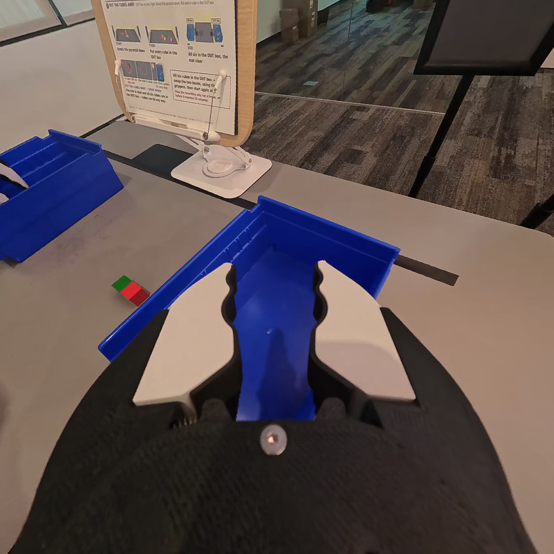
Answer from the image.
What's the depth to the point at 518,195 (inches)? 55.6 in
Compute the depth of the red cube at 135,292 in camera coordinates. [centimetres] 37.0 cm
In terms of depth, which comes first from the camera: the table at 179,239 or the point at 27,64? the table at 179,239
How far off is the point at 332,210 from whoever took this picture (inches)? 18.5 in
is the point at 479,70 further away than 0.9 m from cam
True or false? false
